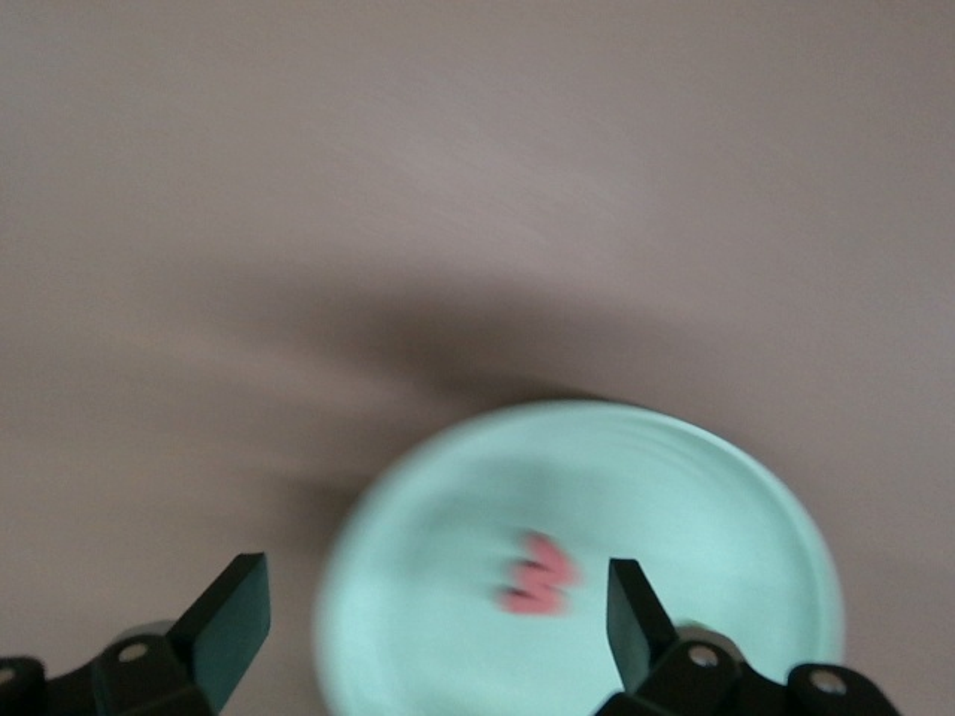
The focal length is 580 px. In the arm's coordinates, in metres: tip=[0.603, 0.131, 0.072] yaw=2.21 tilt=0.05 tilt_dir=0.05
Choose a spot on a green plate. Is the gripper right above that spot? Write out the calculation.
Green plate: pixel (463, 604)
Spot straight below the gripper: (456, 484)
Offset right in the image ≈ 0.000 m
Offset up in the image ≈ -0.056 m
Image right, in the arm's axes = (cos(yaw), sin(yaw)) = (cos(2.21), sin(2.21)) = (-0.597, 0.803)
Image up, in the arm's axes = (-sin(yaw), cos(yaw)) = (-0.803, -0.597)
Move = offset right * image right + offset up * image up = 0.000 * (-0.597, 0.803) + (-0.056) * (-0.803, -0.597) = (0.045, 0.033) m
New position = tip + move = (0.603, 0.131) + (0.045, 0.033) = (0.648, 0.164) m
Length of the move = sqrt(0.045^2 + 0.033^2) = 0.056 m
Lined up (within 0.02 m)? 0.056 >= 0.02, so no
